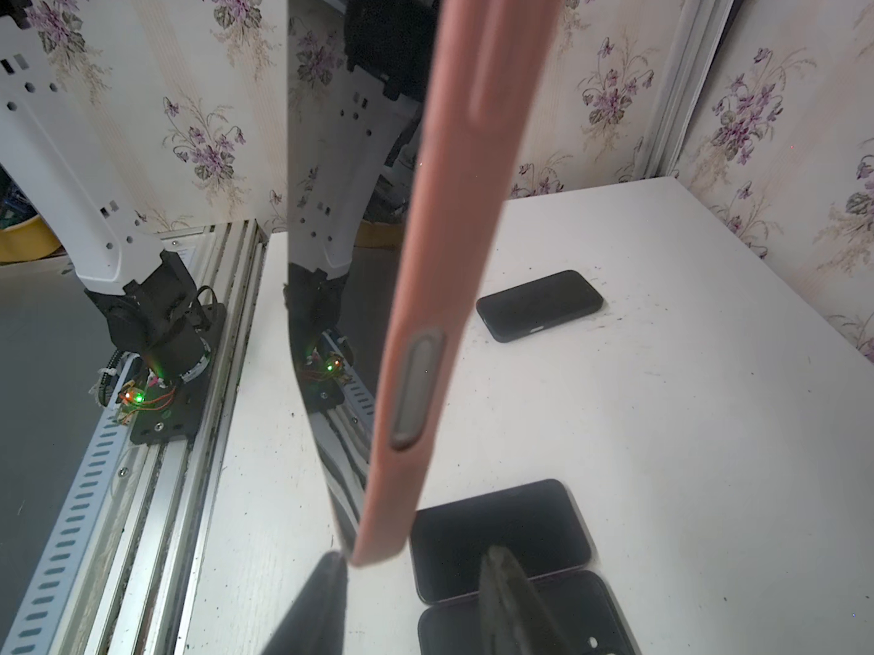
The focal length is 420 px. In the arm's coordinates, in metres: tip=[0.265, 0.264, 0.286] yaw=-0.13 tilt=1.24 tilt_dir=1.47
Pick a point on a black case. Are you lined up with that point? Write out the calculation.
Black case: pixel (450, 651)
Spot straight below the gripper: (405, 569)
Error right in the picture ≈ 0.014 m
Error up in the picture ≈ 0.026 m (measured in the arm's xy plane; from this camera angle, the point appears below the landing spot)
Picture right, in the arm's axes = (cos(yaw), sin(yaw)) = (cos(-0.13), sin(-0.13)) = (0.992, -0.130)
Picture up, in the arm's axes = (-sin(yaw), cos(yaw)) = (0.130, 0.992)
Move = error right × picture right + error up × picture up = 0.014 × (0.992, -0.130) + 0.026 × (0.130, 0.992) = (0.017, 0.024) m
New position = tip + move = (0.265, 0.264) + (0.017, 0.024) = (0.282, 0.288) m
Distance to move = √(0.017² + 0.024²) = 0.029 m
Lined up (within 0.02 m)? 0.029 ≥ 0.02, so no
